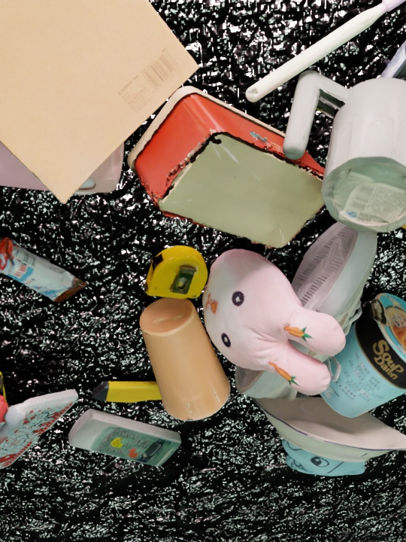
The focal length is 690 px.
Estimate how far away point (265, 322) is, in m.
0.643
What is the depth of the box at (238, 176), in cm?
57.2
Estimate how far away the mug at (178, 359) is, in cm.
73.3
